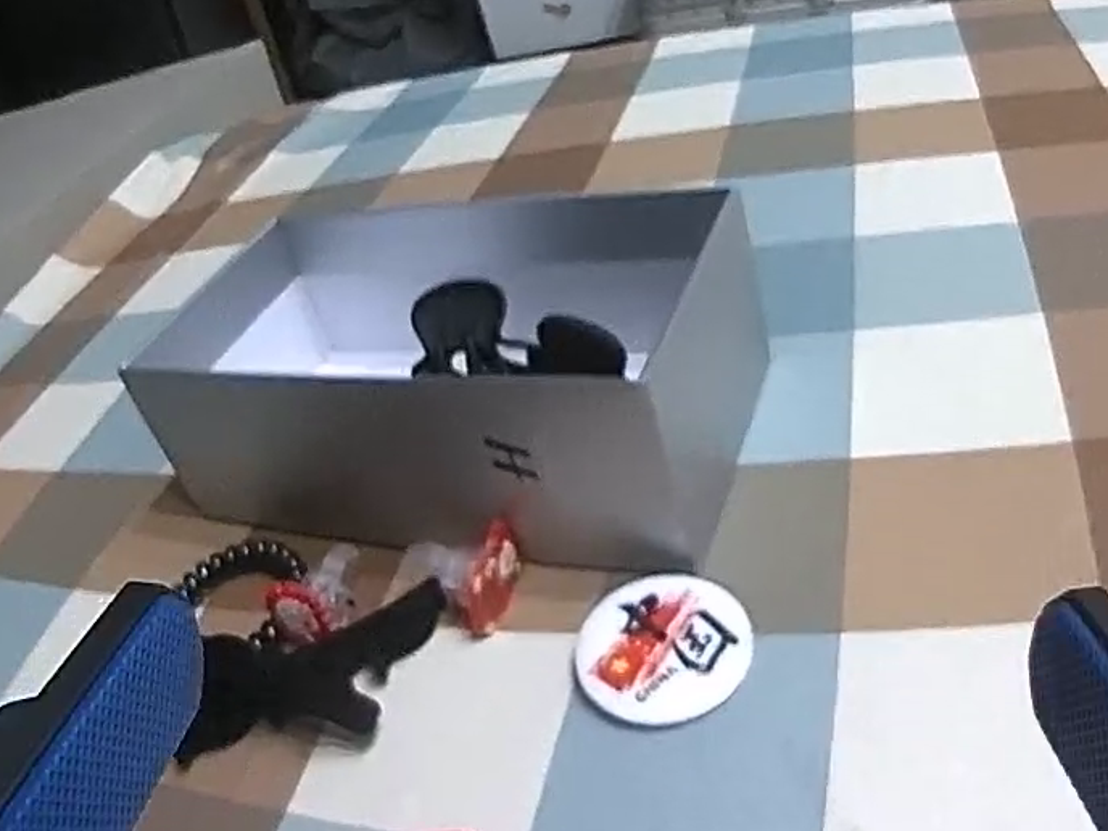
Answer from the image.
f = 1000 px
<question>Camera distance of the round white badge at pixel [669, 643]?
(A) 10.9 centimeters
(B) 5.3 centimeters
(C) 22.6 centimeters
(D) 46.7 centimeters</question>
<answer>(C)</answer>
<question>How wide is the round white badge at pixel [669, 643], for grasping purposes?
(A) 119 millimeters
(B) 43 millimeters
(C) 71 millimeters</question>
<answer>(B)</answer>
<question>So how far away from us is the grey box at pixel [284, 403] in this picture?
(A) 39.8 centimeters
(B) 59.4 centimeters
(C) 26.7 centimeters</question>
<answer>(C)</answer>
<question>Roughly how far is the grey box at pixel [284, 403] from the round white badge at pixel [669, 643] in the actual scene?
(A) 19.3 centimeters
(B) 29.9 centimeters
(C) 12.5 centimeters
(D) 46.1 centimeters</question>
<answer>(C)</answer>
